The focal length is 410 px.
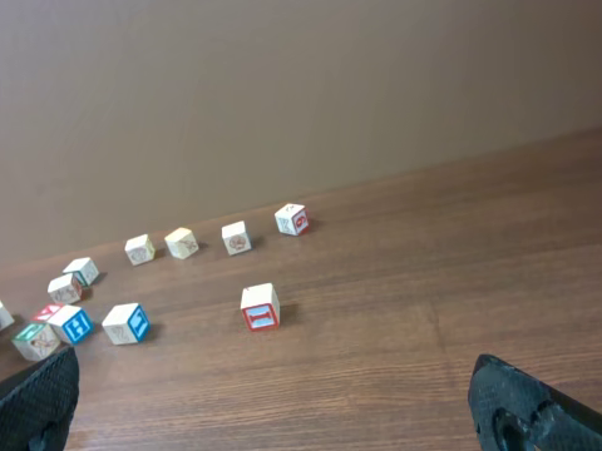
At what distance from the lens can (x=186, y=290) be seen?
47.6 cm

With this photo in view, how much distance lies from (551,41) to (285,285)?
0.453m

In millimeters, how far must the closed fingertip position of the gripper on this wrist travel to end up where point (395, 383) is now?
230

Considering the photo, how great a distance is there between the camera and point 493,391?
0.088 m

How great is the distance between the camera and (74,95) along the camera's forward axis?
557 mm

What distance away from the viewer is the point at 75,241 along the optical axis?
0.673 metres

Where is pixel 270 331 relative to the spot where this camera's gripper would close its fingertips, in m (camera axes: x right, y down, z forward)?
(-0.023, 0.064, 0.284)

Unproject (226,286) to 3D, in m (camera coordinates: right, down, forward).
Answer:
(-0.086, 0.070, 0.463)

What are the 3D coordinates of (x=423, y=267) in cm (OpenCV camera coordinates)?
(11.9, 4.1, 40.6)

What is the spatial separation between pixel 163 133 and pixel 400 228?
361 mm

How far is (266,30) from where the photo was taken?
1.708 feet

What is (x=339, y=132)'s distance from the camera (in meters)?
0.583

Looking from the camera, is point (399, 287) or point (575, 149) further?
point (575, 149)

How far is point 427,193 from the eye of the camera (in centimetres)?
53.6

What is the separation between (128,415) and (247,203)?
0.368m

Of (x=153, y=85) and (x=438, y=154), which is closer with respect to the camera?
(x=153, y=85)

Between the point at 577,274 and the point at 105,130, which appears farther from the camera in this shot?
the point at 105,130

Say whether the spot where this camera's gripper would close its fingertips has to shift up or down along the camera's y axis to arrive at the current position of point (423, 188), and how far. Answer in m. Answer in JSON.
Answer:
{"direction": "up", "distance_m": 0.083}

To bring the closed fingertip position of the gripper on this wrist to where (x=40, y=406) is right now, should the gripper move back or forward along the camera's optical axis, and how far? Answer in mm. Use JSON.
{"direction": "back", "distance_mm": 17}

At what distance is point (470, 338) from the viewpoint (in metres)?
0.316

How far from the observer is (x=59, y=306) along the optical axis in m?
0.457

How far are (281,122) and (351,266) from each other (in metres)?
0.249

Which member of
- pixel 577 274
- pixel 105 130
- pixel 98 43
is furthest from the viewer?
pixel 105 130

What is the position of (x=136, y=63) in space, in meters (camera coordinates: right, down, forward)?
(-0.225, -0.221, 0.537)

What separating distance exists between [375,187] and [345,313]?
0.263 meters

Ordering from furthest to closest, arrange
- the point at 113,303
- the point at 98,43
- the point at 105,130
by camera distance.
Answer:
1. the point at 105,130
2. the point at 98,43
3. the point at 113,303
